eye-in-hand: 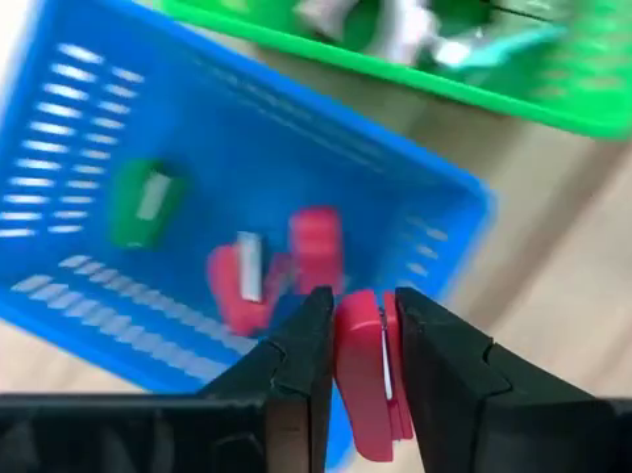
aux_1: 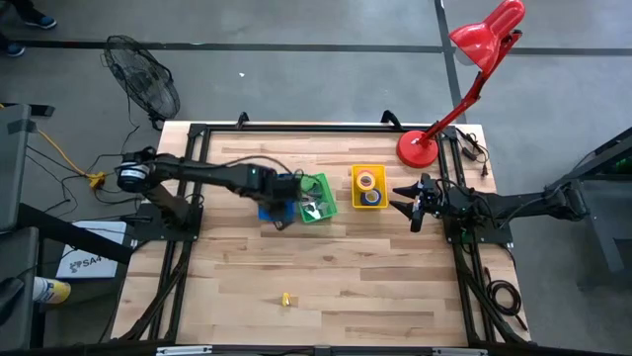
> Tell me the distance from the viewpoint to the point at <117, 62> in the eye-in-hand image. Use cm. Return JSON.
{"value_cm": 16.8}
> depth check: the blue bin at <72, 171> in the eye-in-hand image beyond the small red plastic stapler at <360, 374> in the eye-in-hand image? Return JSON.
{"value": true}
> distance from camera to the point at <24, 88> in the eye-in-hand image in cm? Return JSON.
{"value_cm": 14.1}
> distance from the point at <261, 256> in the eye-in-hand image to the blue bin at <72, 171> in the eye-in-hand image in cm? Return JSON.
{"value_cm": 8.5}
